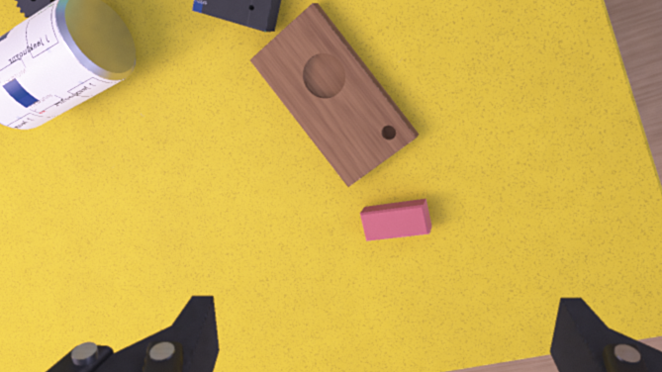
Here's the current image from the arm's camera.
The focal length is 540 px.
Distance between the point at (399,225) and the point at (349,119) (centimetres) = 8.8
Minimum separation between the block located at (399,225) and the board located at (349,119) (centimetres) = 2.1
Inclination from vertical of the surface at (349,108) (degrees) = 90
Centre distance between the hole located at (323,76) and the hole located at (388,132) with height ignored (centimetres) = 6.4
